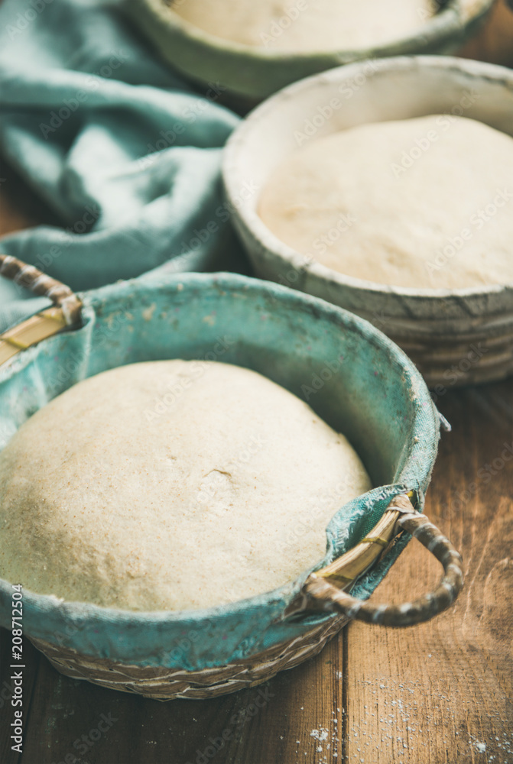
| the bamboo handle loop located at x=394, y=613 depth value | 0.495 meters |
